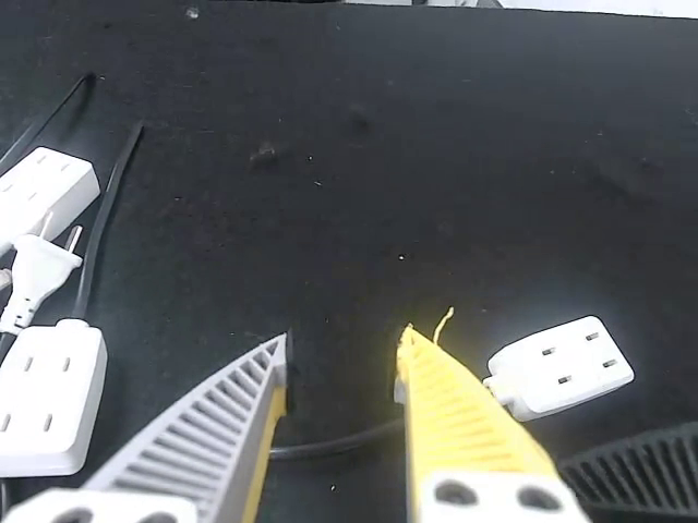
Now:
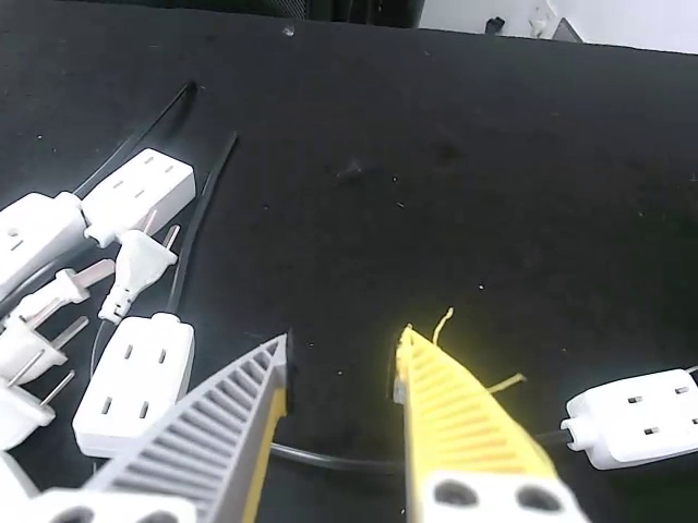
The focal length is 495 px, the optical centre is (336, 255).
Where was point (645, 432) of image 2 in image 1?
[559, 381]
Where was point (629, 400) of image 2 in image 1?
[544, 352]
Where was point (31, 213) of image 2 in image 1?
out of view
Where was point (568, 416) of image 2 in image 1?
[490, 374]
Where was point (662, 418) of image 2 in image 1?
[575, 366]
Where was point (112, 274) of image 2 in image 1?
[10, 284]
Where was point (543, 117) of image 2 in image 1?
[455, 85]
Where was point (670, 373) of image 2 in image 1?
[581, 321]
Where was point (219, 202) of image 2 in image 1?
[126, 197]
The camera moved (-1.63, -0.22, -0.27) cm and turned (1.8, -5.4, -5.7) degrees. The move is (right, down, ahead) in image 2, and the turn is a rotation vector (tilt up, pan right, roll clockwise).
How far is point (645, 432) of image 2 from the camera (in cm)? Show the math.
Match in image 1: (559, 381)
Lens distortion: small
Corrected for the turn = (559, 381) rotated by (-1.8, 5.4, 5.7) degrees = (605, 429)
Parallax in x = 605 − 645 = -40 px
Pixels from centre = 605 − 336 = 269 px
Depth = (focal length × move right − pixels from centre × move ahead) ÷ parallax = (495 × (-1.63) − 269 × (-0.27)) ÷ (-40) = (-806.85 − (-72.63)) ÷ (-40) = -734.22 ÷ (-40) = 18.4 cm
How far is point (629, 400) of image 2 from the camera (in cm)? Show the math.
Match in image 1: (544, 352)
Lens distortion: small
Corrected for the turn = (544, 352) rotated by (-1.8, 5.4, 5.7) degrees = (591, 397)
Parallax in x = 591 − 629 = -38 px
Pixels from centre = 591 − 336 = 255 px
Depth = (focal length × move right − pixels from centre × move ahead) ÷ parallax = (495 × (-1.63) − 255 × (-0.27)) ÷ (-38) = (-806.85 − (-68.85)) ÷ (-38) = -738 ÷ (-38) = 19.4 cm
